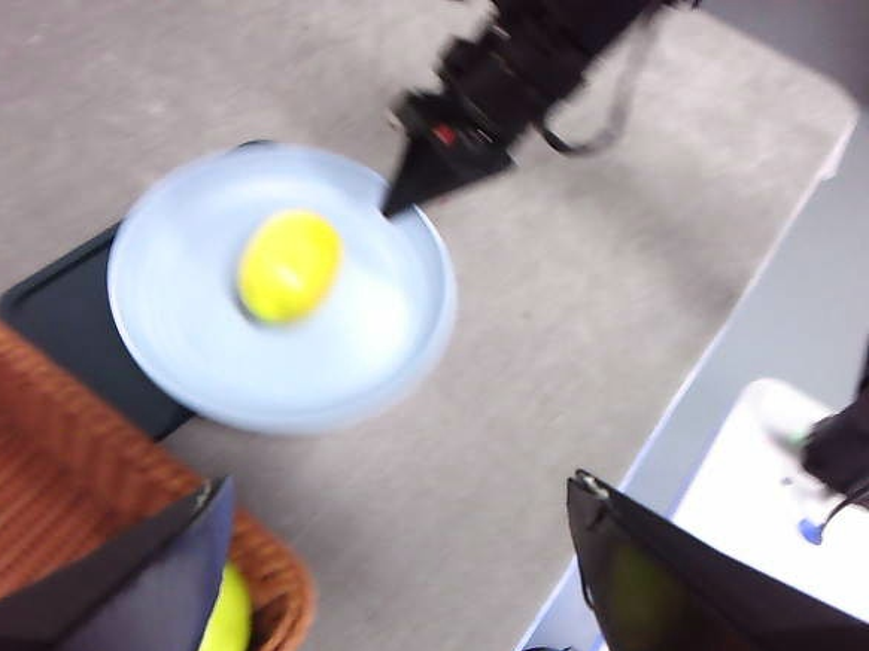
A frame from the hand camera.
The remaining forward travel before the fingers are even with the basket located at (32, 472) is 0.265m.
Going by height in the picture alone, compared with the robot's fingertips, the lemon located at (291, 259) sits higher.
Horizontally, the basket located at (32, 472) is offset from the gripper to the left.
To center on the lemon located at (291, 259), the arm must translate left.
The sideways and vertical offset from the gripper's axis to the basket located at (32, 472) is 0.231m to the left and 0.143m down.
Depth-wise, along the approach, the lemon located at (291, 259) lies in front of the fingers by 0.312m.
